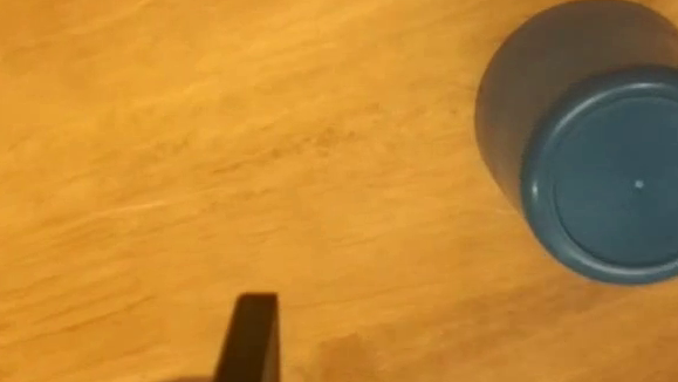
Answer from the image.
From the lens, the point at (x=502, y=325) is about 31.3cm away.
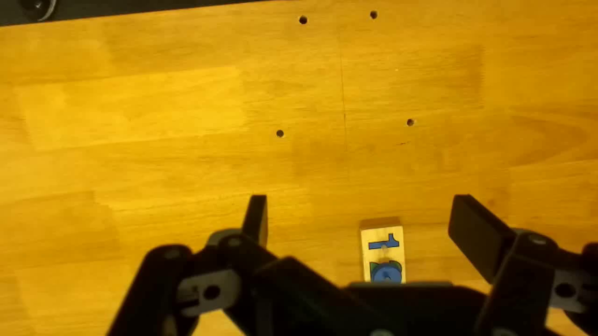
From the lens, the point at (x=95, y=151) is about 42.6cm away.
